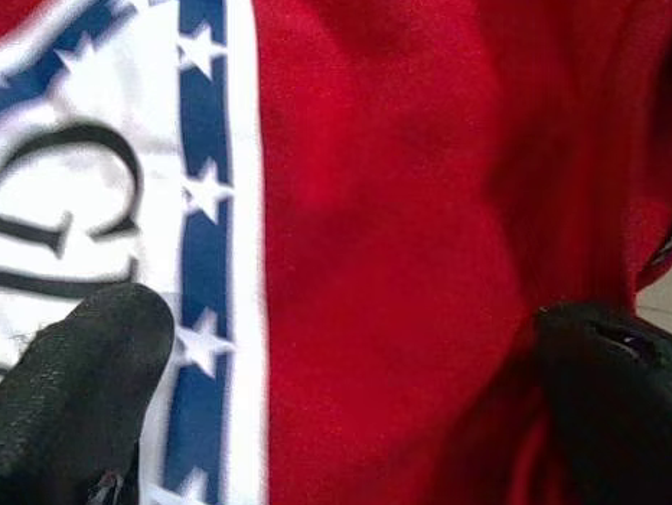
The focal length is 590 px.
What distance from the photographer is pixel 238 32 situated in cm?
12.8

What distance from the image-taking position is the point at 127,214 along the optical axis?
11.6cm

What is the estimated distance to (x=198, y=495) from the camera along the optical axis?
0.092m

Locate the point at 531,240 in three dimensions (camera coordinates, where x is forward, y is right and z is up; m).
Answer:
(0.109, 0.035, 0.002)

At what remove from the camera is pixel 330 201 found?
0.375 ft

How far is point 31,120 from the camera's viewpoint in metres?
0.124

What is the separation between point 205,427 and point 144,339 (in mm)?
21

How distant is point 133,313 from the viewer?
85 mm

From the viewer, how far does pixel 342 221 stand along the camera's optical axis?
4.45 inches

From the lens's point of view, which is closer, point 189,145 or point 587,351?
point 587,351

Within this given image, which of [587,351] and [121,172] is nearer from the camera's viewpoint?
[587,351]

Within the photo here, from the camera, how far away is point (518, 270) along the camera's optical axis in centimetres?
10.8

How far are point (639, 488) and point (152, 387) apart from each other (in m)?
0.070

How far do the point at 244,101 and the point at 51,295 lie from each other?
0.054 m

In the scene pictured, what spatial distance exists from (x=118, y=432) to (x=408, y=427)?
0.153 feet

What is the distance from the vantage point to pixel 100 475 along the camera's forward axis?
0.071 meters

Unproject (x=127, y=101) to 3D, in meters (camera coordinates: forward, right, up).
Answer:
(0.123, -0.044, 0.032)

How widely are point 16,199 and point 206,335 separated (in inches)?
1.95

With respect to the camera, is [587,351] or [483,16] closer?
[587,351]

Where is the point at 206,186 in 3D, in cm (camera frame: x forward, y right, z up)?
(11.7, -2.6, 1.3)

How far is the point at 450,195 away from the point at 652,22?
41 millimetres
